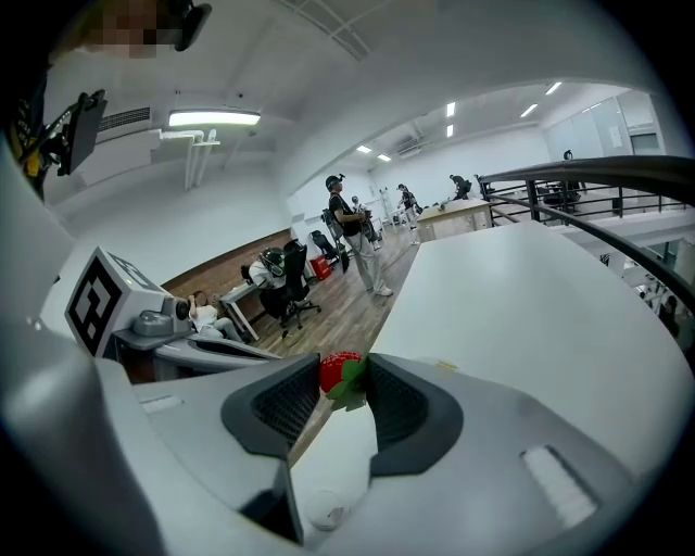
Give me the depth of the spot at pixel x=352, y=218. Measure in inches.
Estimated at 74.7 inches.
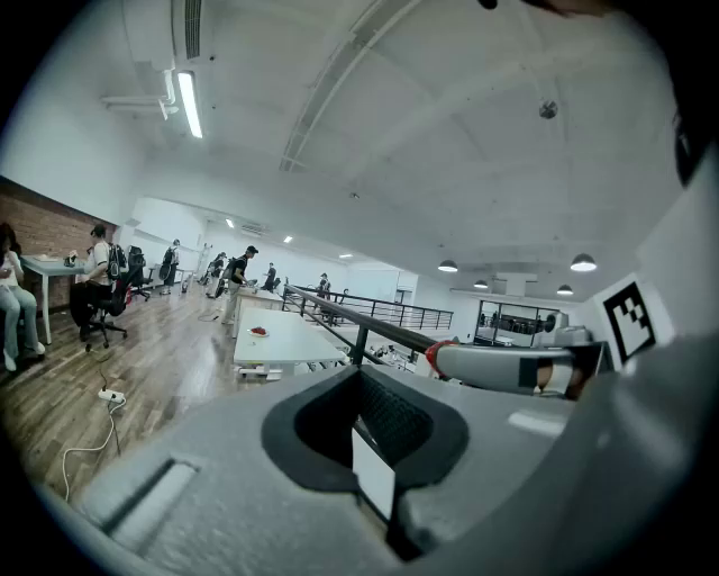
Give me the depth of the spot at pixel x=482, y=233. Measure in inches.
Estimated at 170.0 inches.
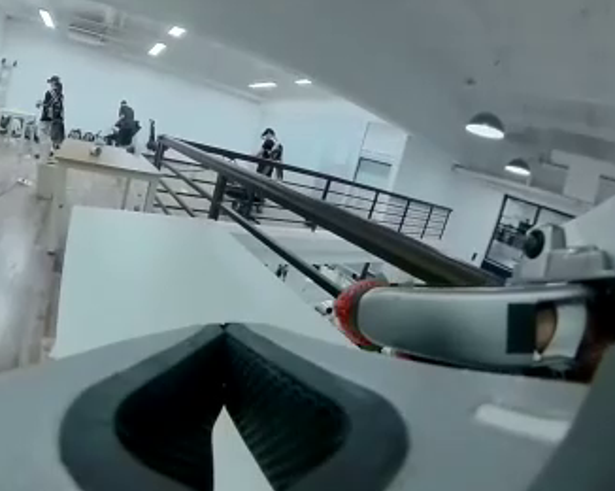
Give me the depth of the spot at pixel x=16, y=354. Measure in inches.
Estimated at 33.2 inches.
